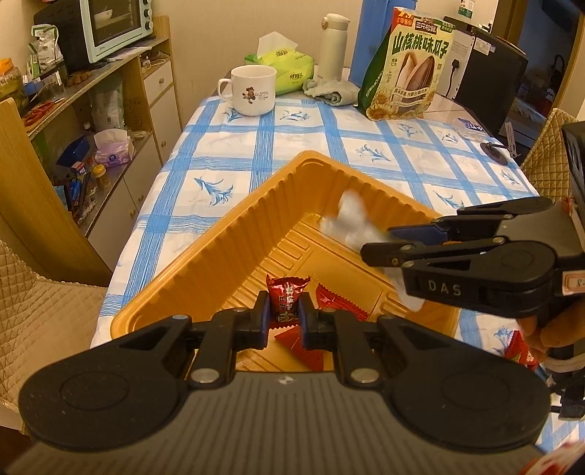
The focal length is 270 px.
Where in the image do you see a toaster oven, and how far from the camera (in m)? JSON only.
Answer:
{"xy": [110, 29], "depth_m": 0.608}

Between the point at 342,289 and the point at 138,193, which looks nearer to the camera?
the point at 342,289

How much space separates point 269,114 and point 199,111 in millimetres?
142

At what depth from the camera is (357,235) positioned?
0.207 meters

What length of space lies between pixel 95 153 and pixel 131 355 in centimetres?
99.6

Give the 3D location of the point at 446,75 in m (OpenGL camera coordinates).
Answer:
(0.653, 0.631, -0.829)

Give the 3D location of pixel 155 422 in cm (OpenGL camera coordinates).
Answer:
(-2.6, -3.9, -4.0)

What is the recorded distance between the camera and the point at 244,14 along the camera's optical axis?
2.848 ft

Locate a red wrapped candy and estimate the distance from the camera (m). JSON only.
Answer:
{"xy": [287, 294], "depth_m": 0.142}

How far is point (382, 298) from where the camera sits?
257mm

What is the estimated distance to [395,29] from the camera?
1.112 ft

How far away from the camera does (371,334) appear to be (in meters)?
0.085

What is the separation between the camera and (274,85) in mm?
449

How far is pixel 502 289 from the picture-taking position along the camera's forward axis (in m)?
0.086

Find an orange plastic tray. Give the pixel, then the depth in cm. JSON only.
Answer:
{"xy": [234, 252], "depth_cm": 23.7}

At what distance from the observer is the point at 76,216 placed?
0.622m

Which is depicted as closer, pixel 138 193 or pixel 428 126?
pixel 428 126

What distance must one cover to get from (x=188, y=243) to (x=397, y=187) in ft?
0.952

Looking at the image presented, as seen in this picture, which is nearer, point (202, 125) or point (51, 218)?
point (202, 125)

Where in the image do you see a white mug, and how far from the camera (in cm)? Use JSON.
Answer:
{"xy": [252, 89], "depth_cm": 42.2}

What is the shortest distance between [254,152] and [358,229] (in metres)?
0.245
